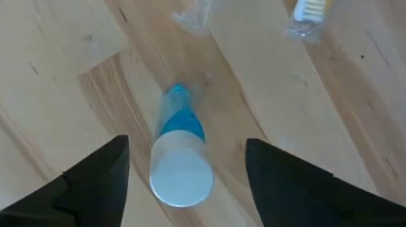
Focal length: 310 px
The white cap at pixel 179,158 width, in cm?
About 2.1 cm.
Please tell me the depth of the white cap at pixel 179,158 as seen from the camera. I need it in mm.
Roughly 105 mm.
